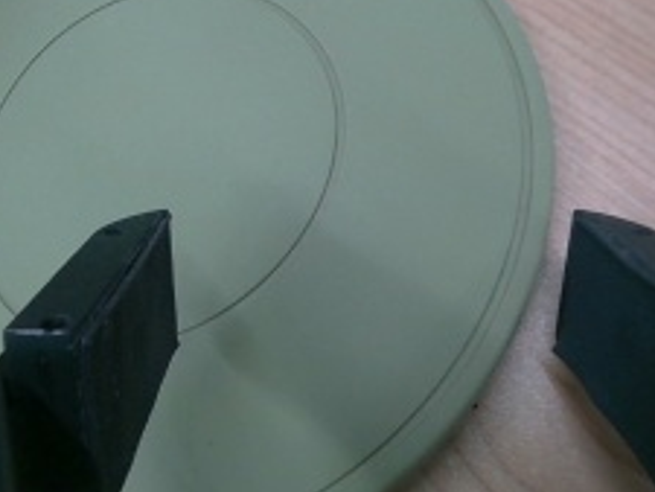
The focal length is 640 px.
Tell me whether the point at <39, 368> is closer to the camera than the point at <417, 455>. Answer in JSON.
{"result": true}

Camera-to-point at <350, 213> range (cm)? Answer in JSON.
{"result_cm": 12.5}

What depth does the camera see the point at <577, 464> at (cm)? Answer in JSON.
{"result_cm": 10.8}

How far is the point at <426, 225> from where the picture was taken (cm)? Answer in JSON.
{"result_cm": 12.2}

Tell me how far into the scene the point at <487, 374> sits, measured from the camera. (in cm) Answer in JSON.
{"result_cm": 11.2}

Looking at this photo, what's the depth of the point at <604, 80> (cm)? Answer in JSON.
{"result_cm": 12.5}

Using depth, how far is the point at <426, 225> from the point at <577, 464> (cm)? Answer in JSON.
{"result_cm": 4.8}

